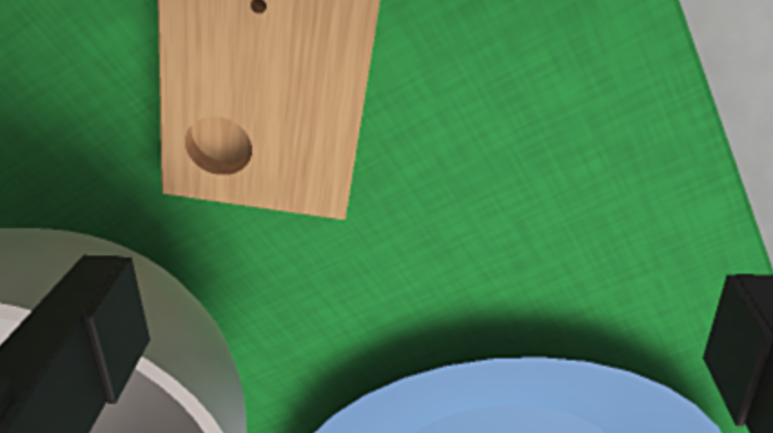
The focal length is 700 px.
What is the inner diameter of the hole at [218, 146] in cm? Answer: 2.0
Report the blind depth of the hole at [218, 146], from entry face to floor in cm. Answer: 0.8
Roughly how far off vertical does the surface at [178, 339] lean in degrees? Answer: 6
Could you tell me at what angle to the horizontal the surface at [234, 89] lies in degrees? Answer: 0
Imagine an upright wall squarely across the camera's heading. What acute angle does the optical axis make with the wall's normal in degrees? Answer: 55
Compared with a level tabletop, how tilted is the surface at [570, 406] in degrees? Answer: 20
